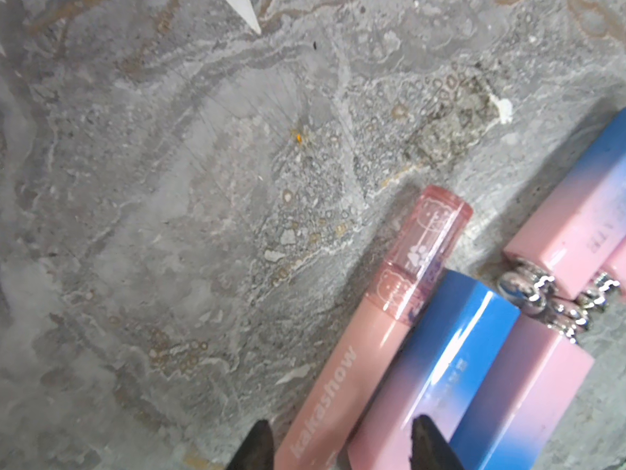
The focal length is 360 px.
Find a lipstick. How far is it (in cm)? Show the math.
Location: (403, 283)
Endpoints: (341, 336), (389, 363)
Span in pixels = √((389 - 341)² + (363 - 336)²) = 55 px
Physical span ≈ 1.6 cm
Distance = focal length × physical span / span in pixels = 360 × 1.6 / 55 = 10.5 cm
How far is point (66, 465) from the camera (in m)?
0.11
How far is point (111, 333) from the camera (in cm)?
10.5
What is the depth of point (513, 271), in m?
0.12
